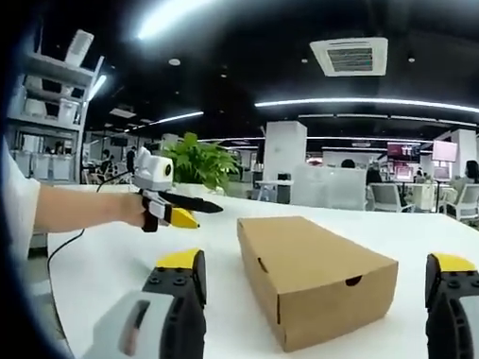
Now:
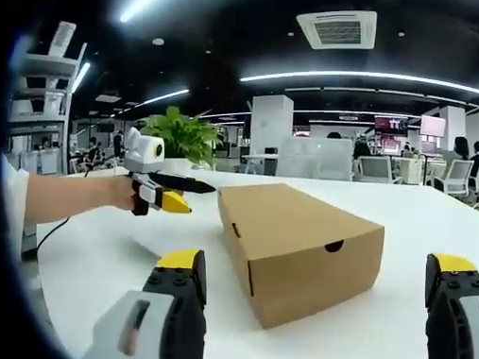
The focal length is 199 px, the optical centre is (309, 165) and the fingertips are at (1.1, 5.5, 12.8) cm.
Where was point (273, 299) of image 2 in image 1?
[296, 326]
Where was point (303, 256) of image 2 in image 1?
[325, 290]
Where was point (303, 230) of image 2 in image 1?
[324, 264]
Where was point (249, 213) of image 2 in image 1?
[272, 246]
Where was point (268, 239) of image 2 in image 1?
[293, 273]
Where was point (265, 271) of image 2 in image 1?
[292, 303]
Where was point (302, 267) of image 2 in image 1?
[324, 299]
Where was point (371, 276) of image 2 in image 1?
[385, 305]
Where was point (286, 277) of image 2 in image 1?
[310, 307]
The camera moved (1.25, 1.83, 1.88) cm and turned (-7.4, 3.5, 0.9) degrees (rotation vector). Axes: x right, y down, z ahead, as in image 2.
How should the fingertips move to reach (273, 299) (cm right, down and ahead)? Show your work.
Same point in image 1: (296, 326)
Lens distortion: too large to triangulate
Depth ~ 14.7 cm
Right of the camera ~ -3.2 cm
Down from the camera ~ 12.0 cm
Offset = (right, down, depth) - fingertips = (-3.2, 12.0, 14.7) - (1.1, 5.5, 12.8) = (-4.3, 6.5, 1.9) cm
Would closing now pinch that exact spot? no
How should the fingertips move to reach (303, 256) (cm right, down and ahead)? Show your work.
Same point in image 1: (325, 290)
Lens distortion: too large to triangulate
Depth ~ 16.0 cm
Right of the camera ~ -0.5 cm
Down from the camera ~ 7.9 cm
Offset = (right, down, depth) - fingertips = (-0.5, 7.9, 16.0) - (1.1, 5.5, 12.8) = (-1.6, 2.4, 3.2) cm
Would closing now pinch that exact spot? no
